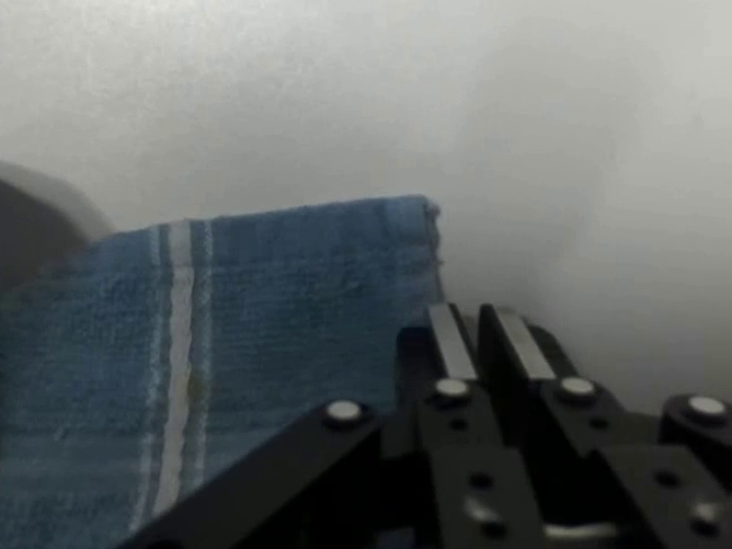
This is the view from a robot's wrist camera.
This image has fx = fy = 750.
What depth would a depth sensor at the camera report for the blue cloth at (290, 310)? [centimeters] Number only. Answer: 17.5
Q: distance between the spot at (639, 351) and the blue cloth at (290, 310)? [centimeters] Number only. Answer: 8.2
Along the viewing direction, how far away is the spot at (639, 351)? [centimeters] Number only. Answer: 17.9
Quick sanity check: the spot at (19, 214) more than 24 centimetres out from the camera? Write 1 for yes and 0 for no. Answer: 0
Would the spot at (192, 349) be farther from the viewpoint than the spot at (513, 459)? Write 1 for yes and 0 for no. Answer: 1
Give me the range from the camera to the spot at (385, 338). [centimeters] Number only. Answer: 17.4
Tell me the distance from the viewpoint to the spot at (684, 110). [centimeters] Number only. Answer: 17.1
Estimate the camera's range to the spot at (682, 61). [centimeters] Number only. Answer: 17.0
